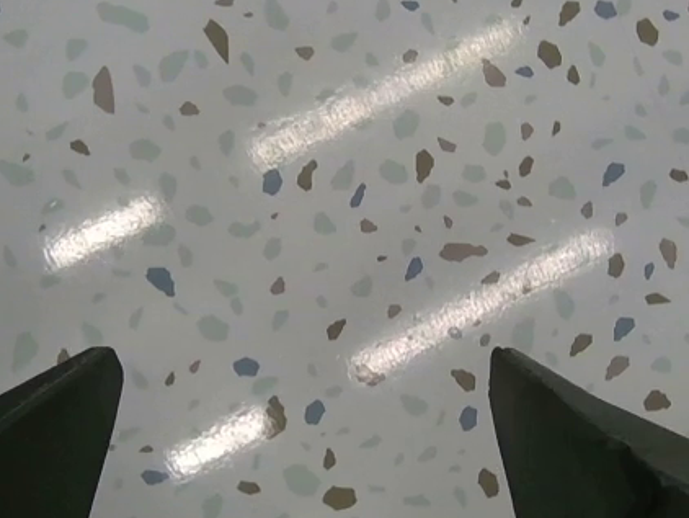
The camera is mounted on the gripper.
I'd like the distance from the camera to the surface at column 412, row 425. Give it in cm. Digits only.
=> 40.8
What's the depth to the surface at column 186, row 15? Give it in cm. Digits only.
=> 37.7
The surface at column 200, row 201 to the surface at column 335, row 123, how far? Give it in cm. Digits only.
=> 9.6
